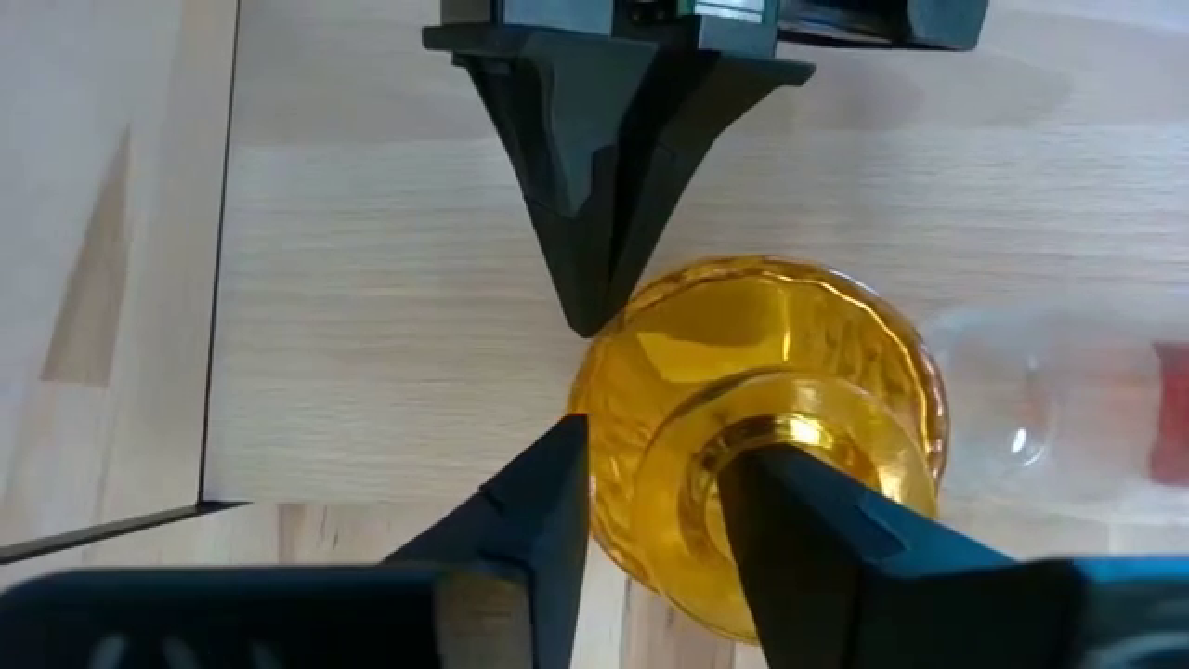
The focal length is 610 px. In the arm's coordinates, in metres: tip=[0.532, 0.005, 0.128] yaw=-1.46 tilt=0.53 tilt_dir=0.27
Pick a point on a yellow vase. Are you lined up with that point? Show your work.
Yellow vase: pixel (753, 354)
Where the gripper would land: (664, 439)
Gap right in the picture ≈ 0.016 m
Gap up in the picture ≈ 0.015 m
Picture right, in the arm's axes = (cos(yaw), sin(yaw)) = (cos(-1.46), sin(-1.46)) = (0.111, -0.994)
Picture up, in the arm's axes = (-sin(yaw), cos(yaw)) = (0.994, 0.111)
Move = gap right · picture right + gap up · picture up = 0.016 · (0.111, -0.994) + 0.015 · (0.994, 0.111) = (0.017, -0.014) m
Target = tip + move = (0.532, 0.005) + (0.017, -0.014) = (0.549, -0.009) m
Distance to move = √(0.017² + (-0.014)²) = 0.022 m
Lined up (within 0.02 m)? 0.022 ≥ 0.02, so no
